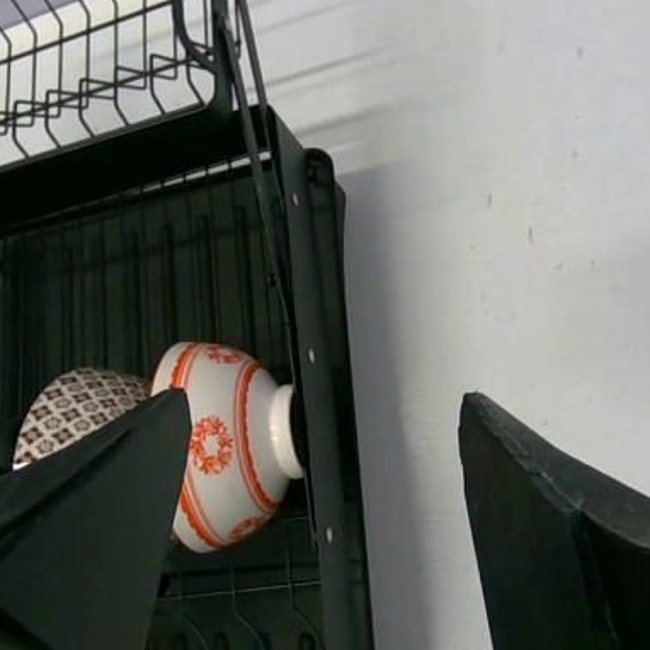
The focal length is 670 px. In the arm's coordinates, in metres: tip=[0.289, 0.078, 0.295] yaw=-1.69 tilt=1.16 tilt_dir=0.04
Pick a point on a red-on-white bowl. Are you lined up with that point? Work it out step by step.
Red-on-white bowl: at (228, 448)
Spot straight below the gripper: (497, 467)
Gap right in the image ≈ -0.107 m
Gap up in the image ≈ 0.004 m
Image right, in the arm's axes = (cos(yaw), sin(yaw)) = (cos(-1.69), sin(-1.69)) = (-0.119, -0.993)
Image up, in the arm's axes = (-sin(yaw), cos(yaw)) = (0.993, -0.119)
Move = gap right × image right + gap up × image up = -0.107 × (-0.119, -0.993) + 0.004 × (0.993, -0.119) = (0.017, 0.106) m
Goal = tip + move = (0.289, 0.078) + (0.017, 0.106) = (0.306, 0.184) m
Length of the move = √(0.017² + 0.106²) = 0.107 m
Lined up (within 0.02 m)? 0.107 ≥ 0.02, so no
